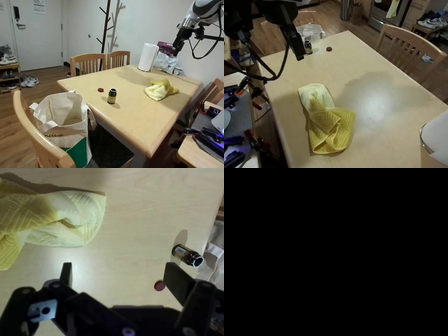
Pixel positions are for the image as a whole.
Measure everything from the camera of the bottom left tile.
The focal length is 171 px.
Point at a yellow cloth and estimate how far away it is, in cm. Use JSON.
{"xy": [30, 219], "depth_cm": 34.7}
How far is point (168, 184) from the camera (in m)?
0.469
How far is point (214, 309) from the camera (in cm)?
8.9
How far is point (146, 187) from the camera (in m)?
0.458
